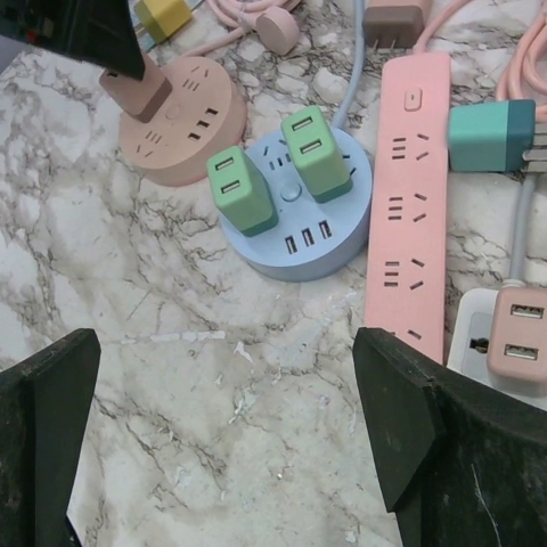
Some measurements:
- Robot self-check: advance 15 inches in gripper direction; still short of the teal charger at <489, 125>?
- No
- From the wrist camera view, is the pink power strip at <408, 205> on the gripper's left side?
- No
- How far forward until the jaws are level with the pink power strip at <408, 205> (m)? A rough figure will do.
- It's 0.14 metres.
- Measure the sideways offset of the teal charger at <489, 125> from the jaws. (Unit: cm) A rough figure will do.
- Just about 14 centimetres to the right.
